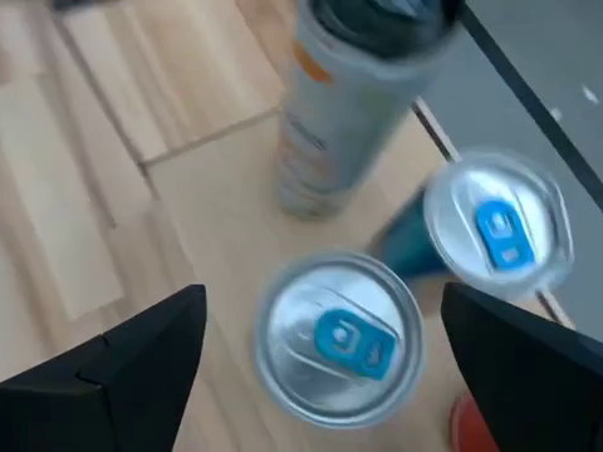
I need the image direction: is the canned beverage at (339, 337) up or down from the black lid at (396, 29) in this shot?
down
Keeping the camera still, which direction would the black lid at (396, 29) have to move to be centred left-to-right in the image? Answer left or right.
left
Can you tell me whether moving the gripper 4 in forward would bring its fingertips beyond the black lid at (396, 29)? Write 1 for yes and 0 for no.
1
